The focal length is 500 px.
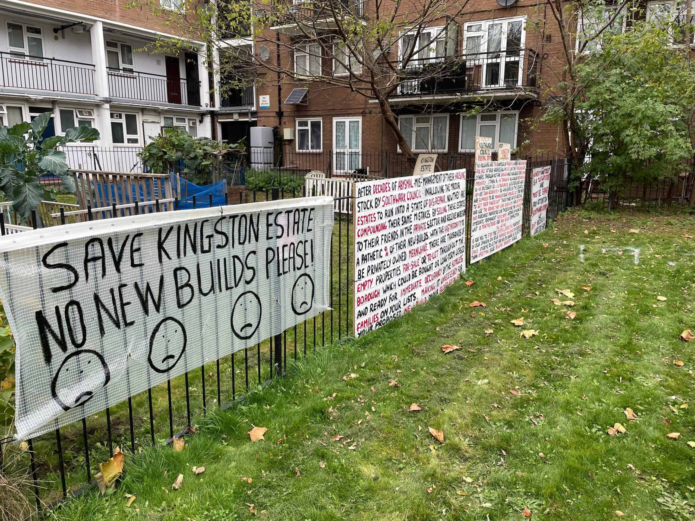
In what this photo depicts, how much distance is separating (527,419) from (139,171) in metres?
23.2

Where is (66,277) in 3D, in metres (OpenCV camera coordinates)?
(-1.45, 0.09, 2.59)

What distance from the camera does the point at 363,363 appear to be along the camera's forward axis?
186 inches

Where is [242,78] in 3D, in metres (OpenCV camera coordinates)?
(-2.65, -4.60, 12.64)

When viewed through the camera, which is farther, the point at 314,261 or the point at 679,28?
the point at 679,28

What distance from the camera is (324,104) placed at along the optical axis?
23328mm

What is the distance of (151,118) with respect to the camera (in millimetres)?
26188

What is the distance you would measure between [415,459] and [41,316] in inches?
93.6

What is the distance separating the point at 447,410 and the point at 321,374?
1160mm

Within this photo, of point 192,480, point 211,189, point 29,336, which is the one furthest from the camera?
point 211,189

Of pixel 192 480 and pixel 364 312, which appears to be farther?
pixel 364 312

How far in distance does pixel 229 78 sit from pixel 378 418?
23274 millimetres

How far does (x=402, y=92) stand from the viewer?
2036cm

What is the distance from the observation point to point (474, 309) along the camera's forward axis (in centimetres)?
634

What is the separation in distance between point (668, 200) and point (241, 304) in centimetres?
1454

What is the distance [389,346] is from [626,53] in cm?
1164

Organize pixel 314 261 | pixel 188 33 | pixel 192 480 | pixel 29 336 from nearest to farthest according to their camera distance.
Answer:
pixel 29 336 → pixel 192 480 → pixel 314 261 → pixel 188 33

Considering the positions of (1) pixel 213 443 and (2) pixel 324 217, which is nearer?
(1) pixel 213 443

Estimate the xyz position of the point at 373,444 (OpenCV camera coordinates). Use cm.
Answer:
(18, 128, 347)

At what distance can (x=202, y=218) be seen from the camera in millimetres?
3354

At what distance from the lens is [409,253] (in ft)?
19.6

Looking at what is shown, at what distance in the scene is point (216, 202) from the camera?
378 inches

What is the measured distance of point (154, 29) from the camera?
2547 cm
